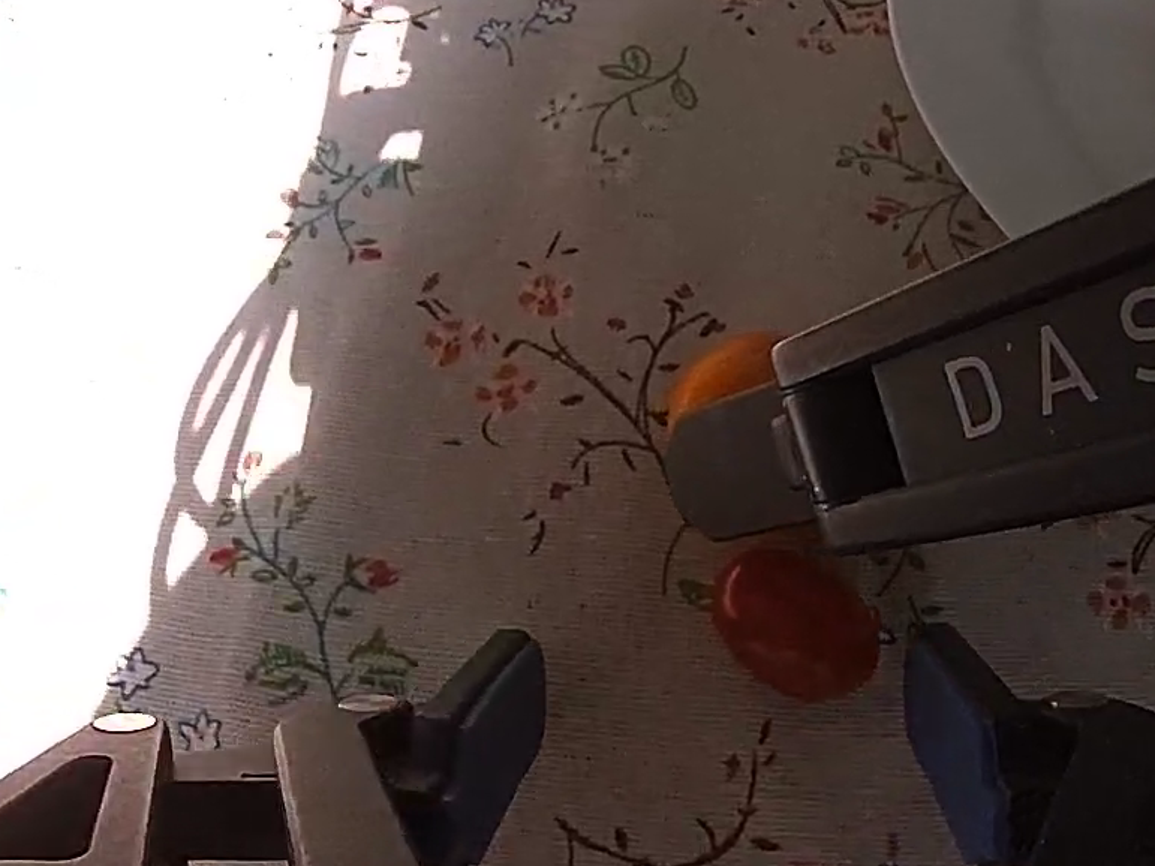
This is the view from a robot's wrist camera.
Considering only width, is the tomato at x=791, y=622 too wide to pass between fingers opened to 5.6 cm?
No
Which side of the image should the tomato at x=791, y=622 move toward to become horizontally centred?
Left
